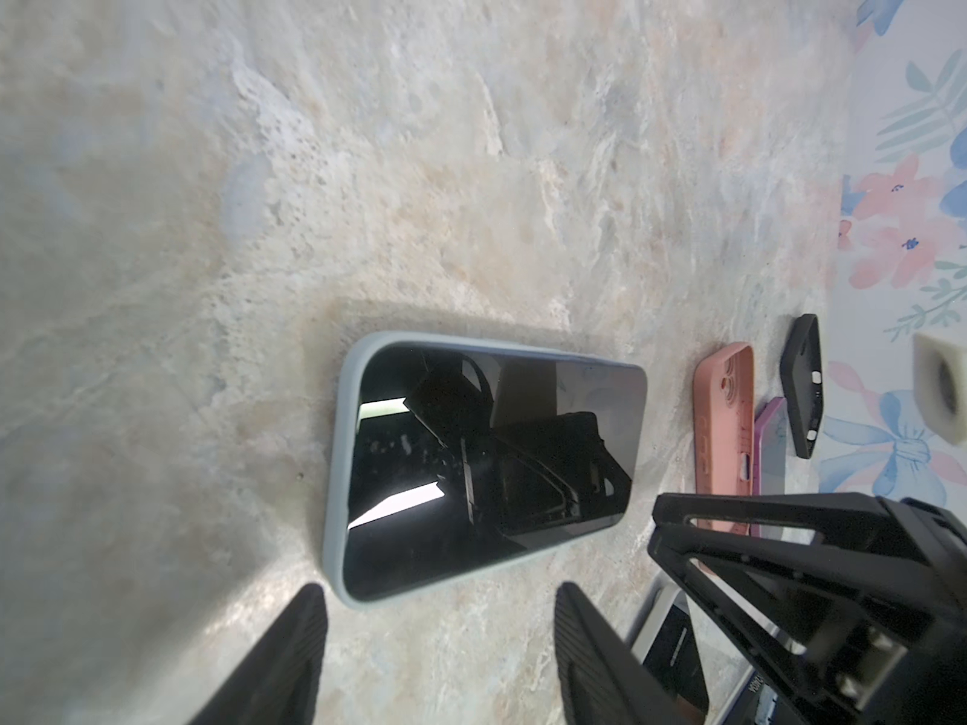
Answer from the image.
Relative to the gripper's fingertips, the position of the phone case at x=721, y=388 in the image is higher.
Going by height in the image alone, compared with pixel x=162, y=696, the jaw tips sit higher.
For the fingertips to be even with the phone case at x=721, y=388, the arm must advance 17.8 centimeters.
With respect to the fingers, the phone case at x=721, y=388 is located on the right.
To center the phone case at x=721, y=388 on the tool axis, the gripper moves 19.6 centimeters right and 4.6 centimeters down.
